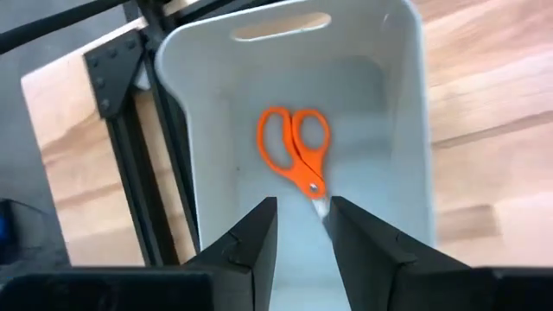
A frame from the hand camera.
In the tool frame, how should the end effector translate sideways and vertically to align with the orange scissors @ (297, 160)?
Go 4 millimeters right and 21 millimeters down.
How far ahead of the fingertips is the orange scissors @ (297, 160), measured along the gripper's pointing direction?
It's 108 millimeters.
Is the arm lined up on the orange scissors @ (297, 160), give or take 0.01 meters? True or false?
false
